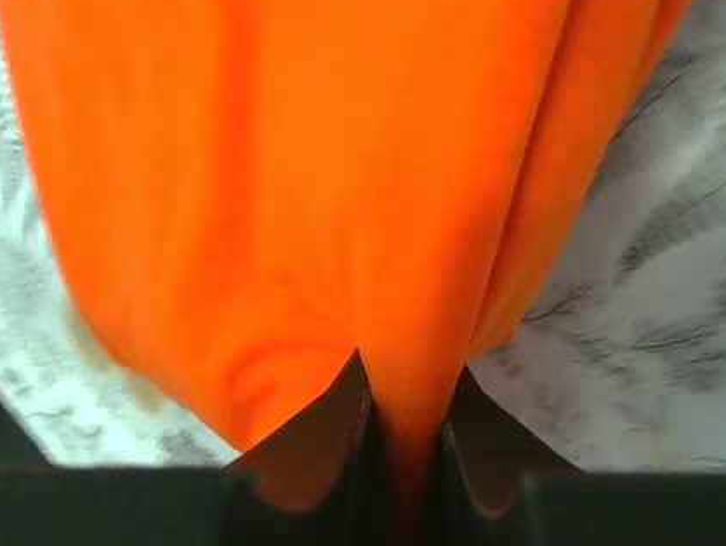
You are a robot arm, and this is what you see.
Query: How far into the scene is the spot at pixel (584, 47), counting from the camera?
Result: 4.1 inches.
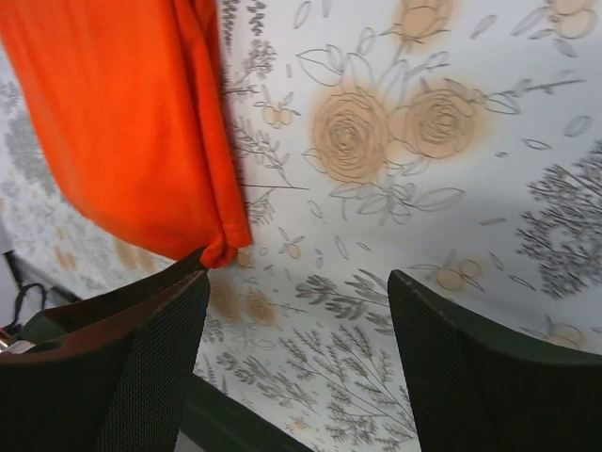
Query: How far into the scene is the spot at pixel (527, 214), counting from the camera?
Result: 5.3 inches.
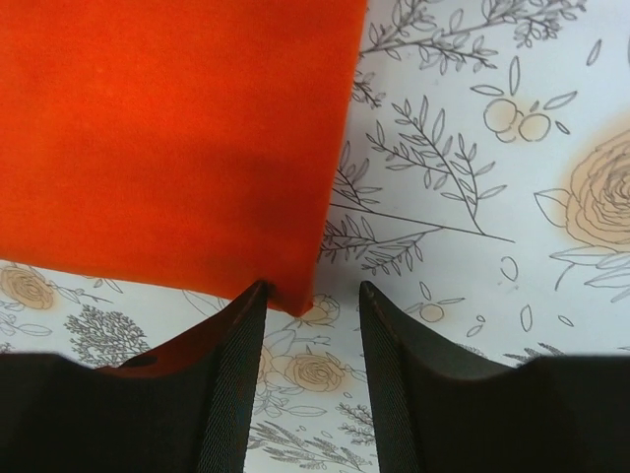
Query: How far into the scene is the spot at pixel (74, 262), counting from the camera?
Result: 6.0 inches.
